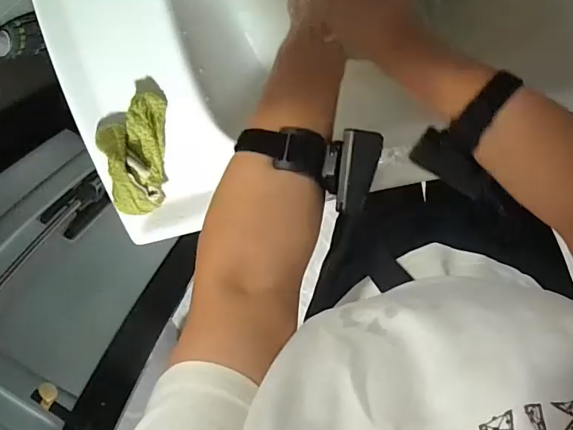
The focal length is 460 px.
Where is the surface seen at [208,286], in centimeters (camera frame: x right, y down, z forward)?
(-5.9, 5.2, 33.6)

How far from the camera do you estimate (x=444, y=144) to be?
37.6 centimetres

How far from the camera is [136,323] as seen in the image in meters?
0.965

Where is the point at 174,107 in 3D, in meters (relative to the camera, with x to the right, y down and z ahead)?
(-0.139, -0.129, 0.532)

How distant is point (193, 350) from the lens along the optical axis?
30.5cm

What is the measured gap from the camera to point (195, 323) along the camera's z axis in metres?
0.322

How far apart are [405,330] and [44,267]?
1.085m

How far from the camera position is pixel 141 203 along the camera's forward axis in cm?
53.9

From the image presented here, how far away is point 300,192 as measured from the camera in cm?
35.7

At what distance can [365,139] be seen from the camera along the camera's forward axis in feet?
1.212

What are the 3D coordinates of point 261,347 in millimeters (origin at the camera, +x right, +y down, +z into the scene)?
(-19, 89, 300)

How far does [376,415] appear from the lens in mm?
223

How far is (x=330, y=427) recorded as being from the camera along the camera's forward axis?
223 millimetres
